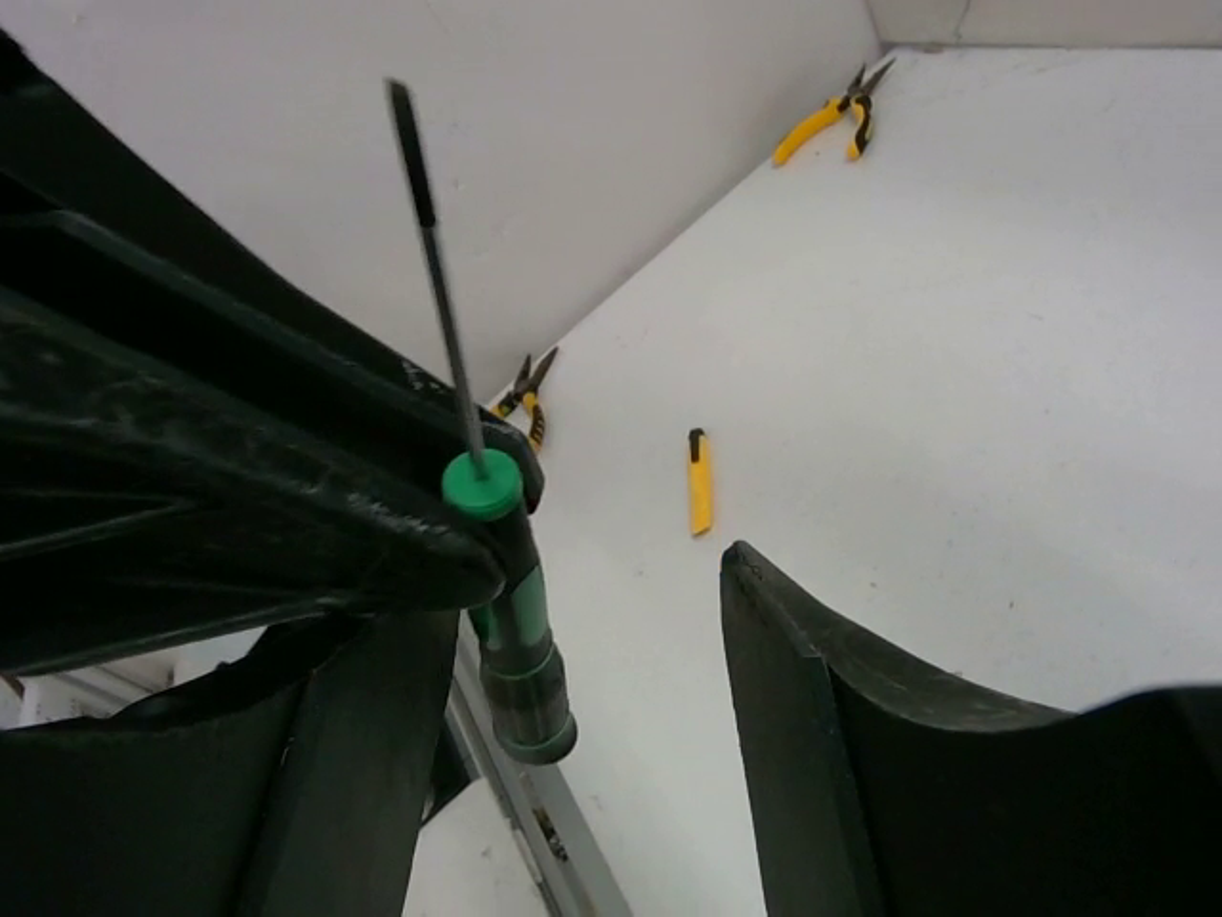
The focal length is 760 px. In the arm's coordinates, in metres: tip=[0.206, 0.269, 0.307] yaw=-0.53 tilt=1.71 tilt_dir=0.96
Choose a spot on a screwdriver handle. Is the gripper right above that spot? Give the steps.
Screwdriver handle: pixel (512, 631)
Spot straight below the gripper: below the image
Offset right in the image ≈ -0.007 m
Offset up in the image ≈ -0.022 m (as if seen from straight overhead; perspective puts the point's pixel above the landing spot)
Image right, in the arm's axes = (cos(yaw), sin(yaw)) = (cos(-0.53), sin(-0.53)) = (0.863, -0.506)
Image up, in the arm's axes = (-sin(yaw), cos(yaw)) = (0.506, 0.863)
Move = offset right * image right + offset up * image up = -0.007 * (0.863, -0.506) + (-0.022) * (0.506, 0.863) = (-0.017, -0.015) m
Target = tip + move = (0.206, 0.269) + (-0.017, -0.015) = (0.189, 0.254) m
Length of the move = sqrt((-0.017)^2 + (-0.015)^2) = 0.023 m
Lined up (within 0.02 m)? 0.023 >= 0.02, so no
